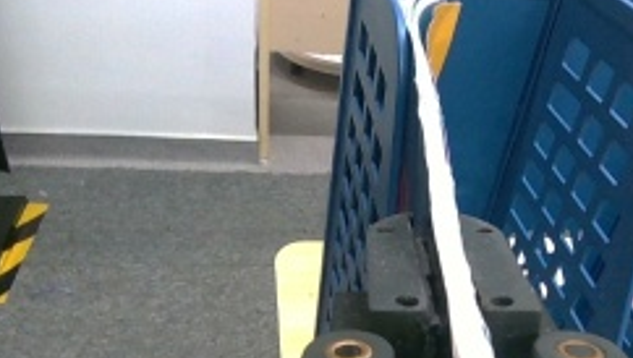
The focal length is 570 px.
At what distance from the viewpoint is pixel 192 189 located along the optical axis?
152.8 cm

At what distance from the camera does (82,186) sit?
4.921 feet

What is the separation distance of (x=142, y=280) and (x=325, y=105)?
37.37 inches

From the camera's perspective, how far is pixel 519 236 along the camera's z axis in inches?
9.91

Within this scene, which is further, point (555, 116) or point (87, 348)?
point (87, 348)

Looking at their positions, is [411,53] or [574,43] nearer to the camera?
[411,53]

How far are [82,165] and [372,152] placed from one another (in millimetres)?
1526

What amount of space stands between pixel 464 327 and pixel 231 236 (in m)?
1.333

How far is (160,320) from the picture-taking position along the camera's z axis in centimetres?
115.6

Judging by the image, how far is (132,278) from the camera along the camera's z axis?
124.8 centimetres

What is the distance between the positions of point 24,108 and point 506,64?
1.522m

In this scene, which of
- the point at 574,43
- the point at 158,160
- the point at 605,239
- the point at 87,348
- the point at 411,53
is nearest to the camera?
the point at 411,53

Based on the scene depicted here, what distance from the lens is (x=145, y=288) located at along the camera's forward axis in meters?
1.226

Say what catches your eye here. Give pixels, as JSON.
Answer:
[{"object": "pages", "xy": [459, 241]}]

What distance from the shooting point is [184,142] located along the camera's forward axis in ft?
5.253

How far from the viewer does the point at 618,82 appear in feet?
0.604

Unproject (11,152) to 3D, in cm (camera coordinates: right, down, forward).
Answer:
(-78.7, -6.3, 156.9)

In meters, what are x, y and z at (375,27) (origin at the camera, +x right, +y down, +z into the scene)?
(0.019, -0.047, 0.181)
